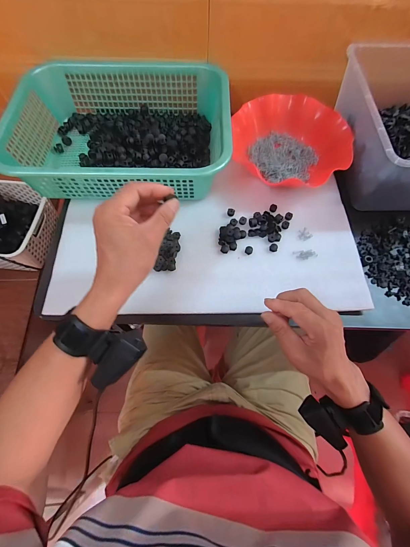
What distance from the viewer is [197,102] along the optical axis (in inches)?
22.16

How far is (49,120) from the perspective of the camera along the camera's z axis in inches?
21.36

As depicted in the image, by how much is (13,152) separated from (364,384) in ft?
2.121

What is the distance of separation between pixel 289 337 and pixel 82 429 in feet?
3.214

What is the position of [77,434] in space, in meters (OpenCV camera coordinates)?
(-0.463, 0.586, 0.956)

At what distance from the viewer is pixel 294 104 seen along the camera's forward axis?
0.524 metres

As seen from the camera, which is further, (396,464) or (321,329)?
(396,464)

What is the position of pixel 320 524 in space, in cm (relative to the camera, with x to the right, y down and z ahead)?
(12.1, 26.3, 27.6)

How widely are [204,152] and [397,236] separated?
0.394 m

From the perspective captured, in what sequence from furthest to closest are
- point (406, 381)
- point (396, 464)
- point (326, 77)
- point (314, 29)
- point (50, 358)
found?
point (406, 381) > point (326, 77) > point (314, 29) > point (396, 464) > point (50, 358)

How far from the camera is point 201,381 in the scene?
0.559m

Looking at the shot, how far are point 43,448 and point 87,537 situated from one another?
106mm

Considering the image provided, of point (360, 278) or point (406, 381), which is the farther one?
point (406, 381)

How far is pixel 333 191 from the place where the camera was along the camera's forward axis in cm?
51.4

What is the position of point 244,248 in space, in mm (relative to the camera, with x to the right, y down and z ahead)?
(69, -44, 458)

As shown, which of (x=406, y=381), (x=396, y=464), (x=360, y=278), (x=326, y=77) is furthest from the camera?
(x=406, y=381)

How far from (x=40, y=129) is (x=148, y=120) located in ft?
0.704

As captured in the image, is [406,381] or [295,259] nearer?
[295,259]

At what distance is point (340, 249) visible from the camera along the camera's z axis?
45.3cm

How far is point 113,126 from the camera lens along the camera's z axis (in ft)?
1.766

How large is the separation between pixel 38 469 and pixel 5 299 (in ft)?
1.635

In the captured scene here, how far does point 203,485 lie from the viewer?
0.915ft

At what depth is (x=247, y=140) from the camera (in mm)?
533
